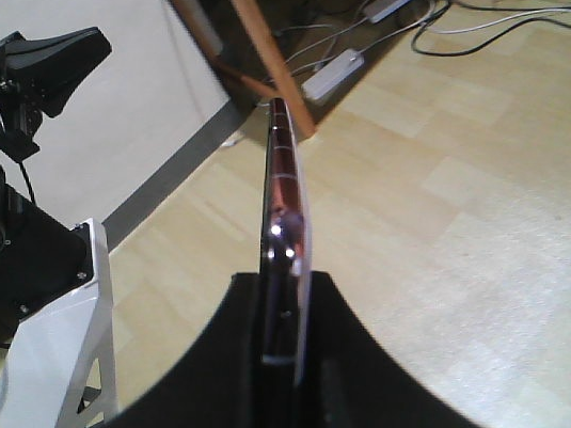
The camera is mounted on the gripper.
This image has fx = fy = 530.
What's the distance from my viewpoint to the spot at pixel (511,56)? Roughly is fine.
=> The camera sees the spot at pixel (511,56) at a depth of 1.51 m.
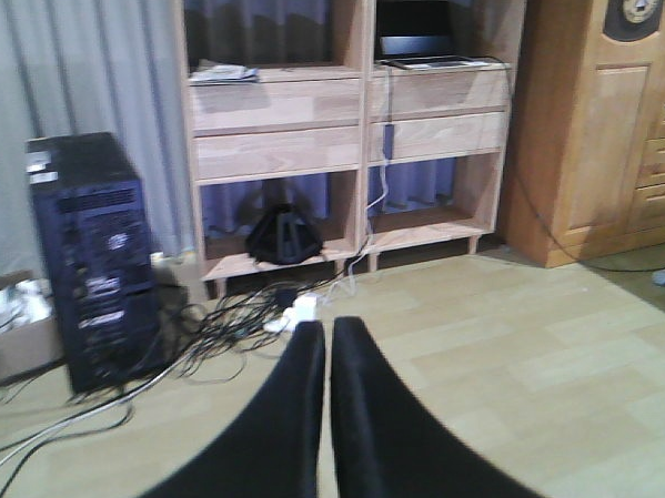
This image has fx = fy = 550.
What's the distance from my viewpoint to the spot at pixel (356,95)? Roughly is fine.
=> The camera sees the spot at pixel (356,95) at a depth of 1.79 m.
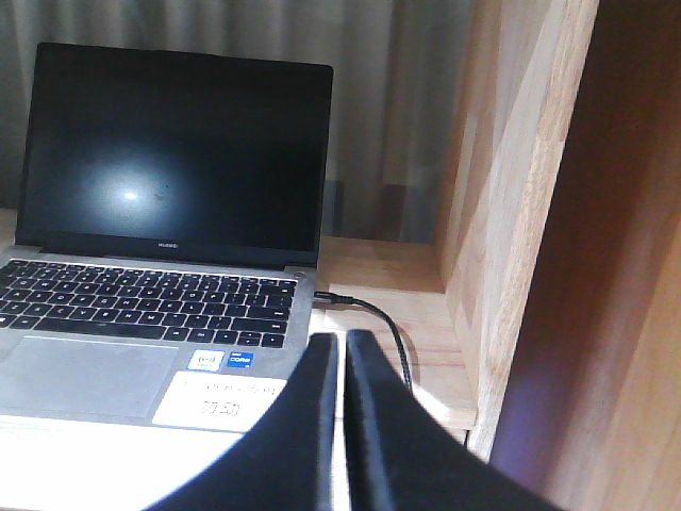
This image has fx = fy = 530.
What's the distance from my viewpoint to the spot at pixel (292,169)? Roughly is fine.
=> The camera sees the spot at pixel (292,169) at a depth of 0.54 m.
